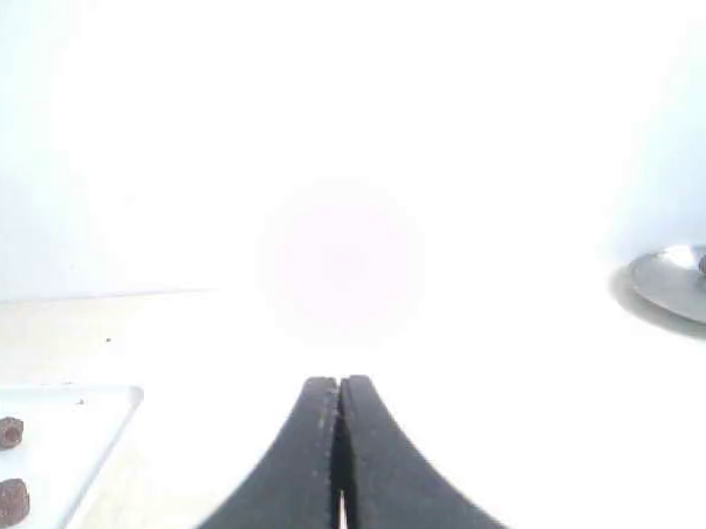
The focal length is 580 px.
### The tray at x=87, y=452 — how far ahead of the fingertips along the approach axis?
Roughly 26.9 centimetres.

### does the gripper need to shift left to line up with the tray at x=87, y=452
Yep.

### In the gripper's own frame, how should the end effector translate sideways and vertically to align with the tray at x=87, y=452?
Left: 18.5 centimetres, down: 22.3 centimetres.

